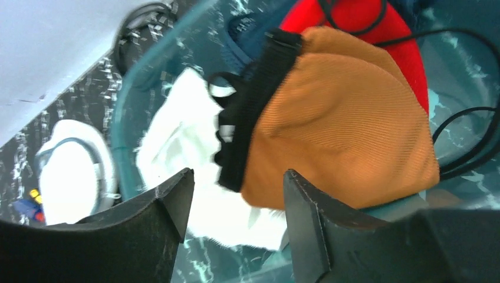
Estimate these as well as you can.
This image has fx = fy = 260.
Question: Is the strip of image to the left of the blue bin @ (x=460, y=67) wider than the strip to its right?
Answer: Yes

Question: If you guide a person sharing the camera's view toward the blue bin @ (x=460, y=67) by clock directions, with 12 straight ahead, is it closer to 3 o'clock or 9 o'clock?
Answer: 3 o'clock

